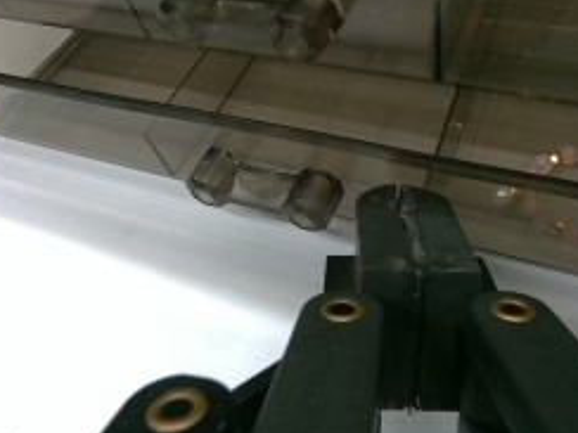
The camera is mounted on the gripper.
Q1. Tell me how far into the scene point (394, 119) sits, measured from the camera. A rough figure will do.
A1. roughly 5 inches

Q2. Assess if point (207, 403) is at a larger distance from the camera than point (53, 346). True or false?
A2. false

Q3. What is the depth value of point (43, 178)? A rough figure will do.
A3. roughly 7 inches

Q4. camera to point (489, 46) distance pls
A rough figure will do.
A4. roughly 3 inches

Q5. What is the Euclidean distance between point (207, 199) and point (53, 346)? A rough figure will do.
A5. roughly 2 inches

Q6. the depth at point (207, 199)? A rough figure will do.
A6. roughly 5 inches

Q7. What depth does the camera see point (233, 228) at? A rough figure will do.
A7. roughly 5 inches

